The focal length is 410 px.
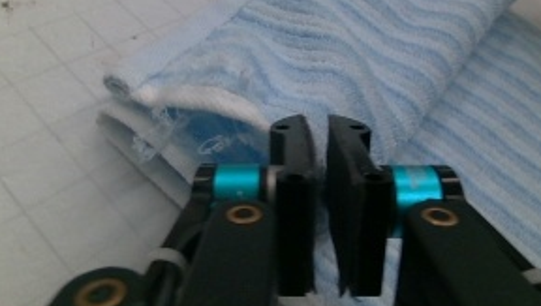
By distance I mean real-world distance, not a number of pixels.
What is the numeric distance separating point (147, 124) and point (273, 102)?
0.04m

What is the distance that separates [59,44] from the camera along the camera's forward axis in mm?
159

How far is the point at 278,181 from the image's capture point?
0.261 feet

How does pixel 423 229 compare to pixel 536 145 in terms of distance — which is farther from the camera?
pixel 536 145

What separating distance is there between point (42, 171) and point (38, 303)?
0.04m

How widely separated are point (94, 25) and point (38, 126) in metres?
0.06

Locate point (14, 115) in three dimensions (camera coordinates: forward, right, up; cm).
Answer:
(13.5, -8.6, 1.3)

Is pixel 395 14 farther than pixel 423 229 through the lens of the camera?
Yes

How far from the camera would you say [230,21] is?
0.17m

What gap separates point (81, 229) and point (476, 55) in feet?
0.74

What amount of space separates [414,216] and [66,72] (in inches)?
5.36

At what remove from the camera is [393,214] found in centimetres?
7.9

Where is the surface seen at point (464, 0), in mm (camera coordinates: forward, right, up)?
(222, 109, 86)

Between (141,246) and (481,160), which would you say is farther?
(481,160)

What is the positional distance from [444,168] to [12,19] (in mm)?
169

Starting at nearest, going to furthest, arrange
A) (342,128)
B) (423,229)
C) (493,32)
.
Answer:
1. (423,229)
2. (342,128)
3. (493,32)

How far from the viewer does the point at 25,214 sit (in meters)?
0.12

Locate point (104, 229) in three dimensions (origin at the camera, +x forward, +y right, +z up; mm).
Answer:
(121, -49, -22)

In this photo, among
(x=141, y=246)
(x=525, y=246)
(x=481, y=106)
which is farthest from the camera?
(x=481, y=106)

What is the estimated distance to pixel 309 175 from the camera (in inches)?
3.13

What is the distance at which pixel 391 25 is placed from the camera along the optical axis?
0.20 meters

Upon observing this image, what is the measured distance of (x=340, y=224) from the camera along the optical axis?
8.7 centimetres

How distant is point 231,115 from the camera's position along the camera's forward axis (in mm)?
109
